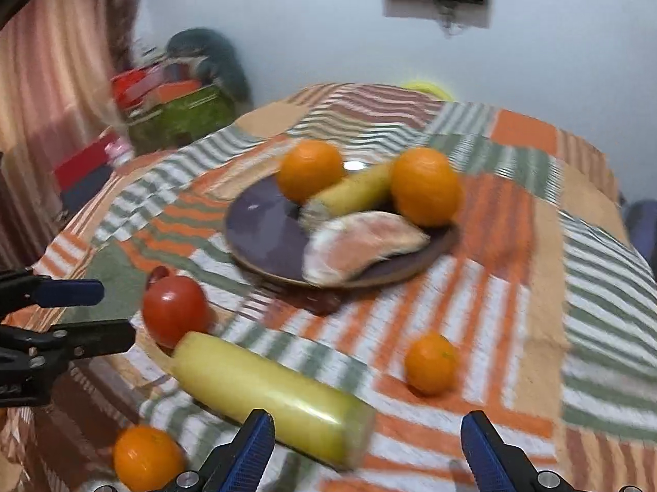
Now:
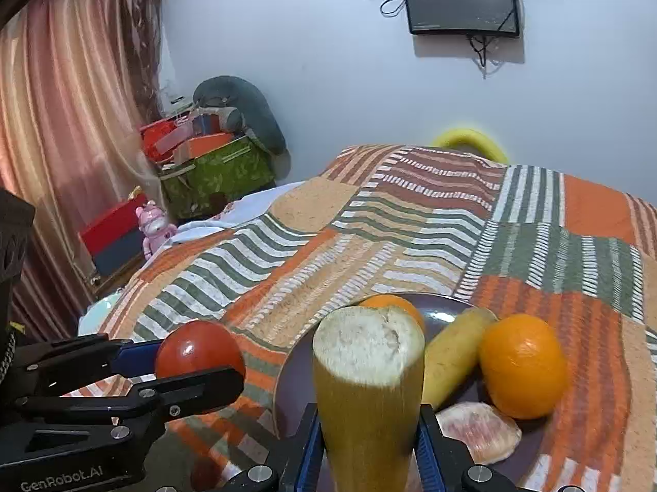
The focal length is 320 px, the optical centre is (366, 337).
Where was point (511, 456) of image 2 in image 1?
[421, 251]
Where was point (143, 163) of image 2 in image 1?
[112, 111]
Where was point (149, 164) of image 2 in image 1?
[118, 111]
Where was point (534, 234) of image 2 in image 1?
[461, 140]
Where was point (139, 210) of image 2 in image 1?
[108, 147]
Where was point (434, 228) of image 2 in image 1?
[372, 133]
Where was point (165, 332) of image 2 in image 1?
[137, 206]
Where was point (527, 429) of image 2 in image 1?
[434, 236]
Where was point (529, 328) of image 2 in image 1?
[425, 152]
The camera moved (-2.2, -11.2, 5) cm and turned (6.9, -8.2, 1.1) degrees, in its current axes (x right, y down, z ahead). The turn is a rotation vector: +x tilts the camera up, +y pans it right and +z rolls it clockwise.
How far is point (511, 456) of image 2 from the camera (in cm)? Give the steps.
Same point in image 1: (421, 251)
Lens distortion: too large to triangulate
Depth by eye ~ 17.4 cm
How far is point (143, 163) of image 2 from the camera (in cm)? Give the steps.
Same point in image 1: (112, 111)
Lens distortion: too large to triangulate
Depth by eye ~ 115.8 cm
